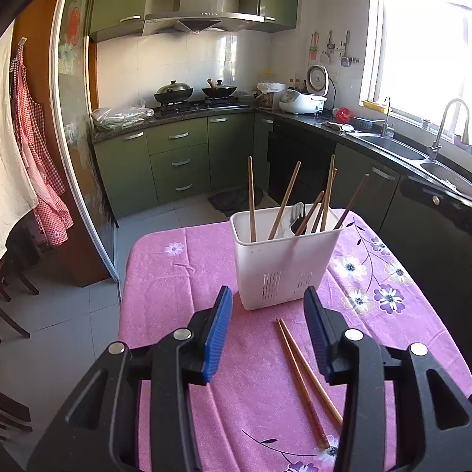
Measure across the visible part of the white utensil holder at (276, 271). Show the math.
Real size ≈ 13.7 cm
Edges: (235, 262), (333, 250)
Apparent size = sqrt((333 - 235)^2 + (262 - 250)^2) = 99 px
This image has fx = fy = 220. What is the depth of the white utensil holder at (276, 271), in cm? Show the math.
Distance from the camera = focal length * real size / apparent size = 220 * 13.7 / 99 = 30.4 cm
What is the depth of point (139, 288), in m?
0.371
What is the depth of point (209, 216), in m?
1.779
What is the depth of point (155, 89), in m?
1.477
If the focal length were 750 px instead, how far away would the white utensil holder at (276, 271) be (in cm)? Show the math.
Distance from the camera = focal length * real size / apparent size = 750 * 13.7 / 99 = 103.8 cm
